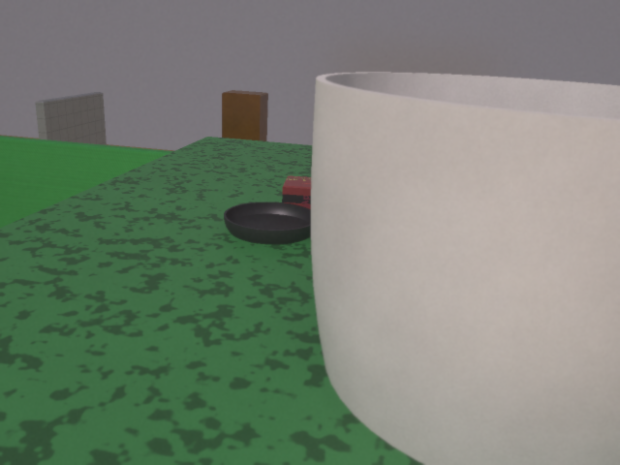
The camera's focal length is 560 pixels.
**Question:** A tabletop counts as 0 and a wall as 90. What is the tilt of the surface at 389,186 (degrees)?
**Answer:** 89

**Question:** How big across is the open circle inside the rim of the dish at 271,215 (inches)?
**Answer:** 2.0

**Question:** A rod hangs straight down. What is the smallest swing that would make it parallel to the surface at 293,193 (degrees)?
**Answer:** 0

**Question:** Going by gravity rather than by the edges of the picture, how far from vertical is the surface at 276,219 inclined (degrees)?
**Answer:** 90

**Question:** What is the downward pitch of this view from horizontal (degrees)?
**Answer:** 19

